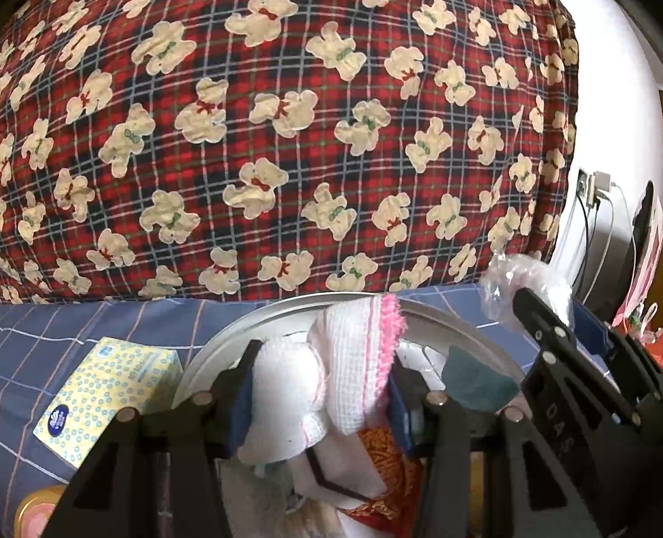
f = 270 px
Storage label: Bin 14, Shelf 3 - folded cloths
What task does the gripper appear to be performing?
Picking up a folded cloth
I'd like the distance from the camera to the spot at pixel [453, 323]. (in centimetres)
25 cm
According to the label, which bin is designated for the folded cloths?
The label designates bin 14 for the folded cloths.
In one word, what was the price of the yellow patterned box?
Unknown
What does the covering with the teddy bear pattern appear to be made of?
It appears to be made of fabric.
